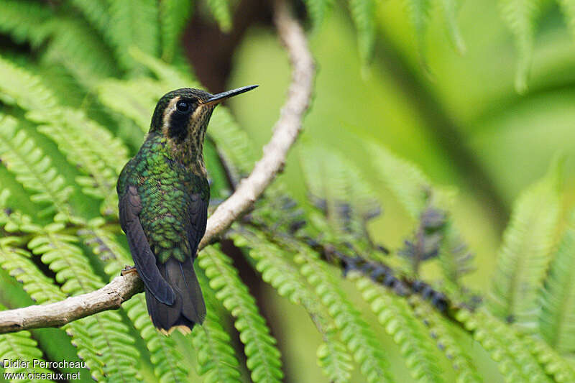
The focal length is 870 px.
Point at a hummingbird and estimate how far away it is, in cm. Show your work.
Location: (170, 206)
Endpoints: (162, 331), (179, 90)
Size in pixels = sqrt((179 - 162)^2 + (331 - 90)^2) = 242 px
Physical size: about 7.3 cm
Distance from the camera = focal length * physical size / size in pixels = 870 * 7.3 / 242 = 26.2 cm
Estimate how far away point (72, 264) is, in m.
0.29
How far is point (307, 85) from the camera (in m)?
0.37
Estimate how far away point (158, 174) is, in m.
0.27
